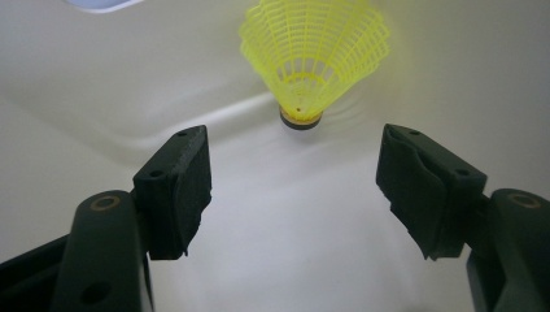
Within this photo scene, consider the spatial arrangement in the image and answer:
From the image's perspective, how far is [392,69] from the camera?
0.656ft

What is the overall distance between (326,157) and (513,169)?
0.425ft

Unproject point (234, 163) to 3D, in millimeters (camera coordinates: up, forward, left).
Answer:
(-5, 198, 29)

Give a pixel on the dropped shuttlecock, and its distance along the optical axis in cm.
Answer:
(314,59), 15.6 cm

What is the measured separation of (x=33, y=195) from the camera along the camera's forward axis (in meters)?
0.205

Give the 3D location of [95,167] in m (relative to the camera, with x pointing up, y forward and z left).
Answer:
(-0.008, 0.201, 0.129)

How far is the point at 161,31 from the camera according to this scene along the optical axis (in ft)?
0.657

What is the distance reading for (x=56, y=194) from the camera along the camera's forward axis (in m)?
0.203

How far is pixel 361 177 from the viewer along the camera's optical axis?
0.193 meters

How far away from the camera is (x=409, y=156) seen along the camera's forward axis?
0.293ft

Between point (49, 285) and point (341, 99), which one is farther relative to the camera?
point (341, 99)

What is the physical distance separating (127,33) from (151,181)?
17.8 centimetres

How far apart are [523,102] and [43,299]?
10.62 inches

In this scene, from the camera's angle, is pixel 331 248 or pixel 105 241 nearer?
pixel 105 241

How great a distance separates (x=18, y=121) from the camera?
0.209m

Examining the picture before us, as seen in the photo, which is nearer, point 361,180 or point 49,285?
point 49,285

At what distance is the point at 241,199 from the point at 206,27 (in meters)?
0.124

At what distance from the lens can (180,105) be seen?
19.7 cm
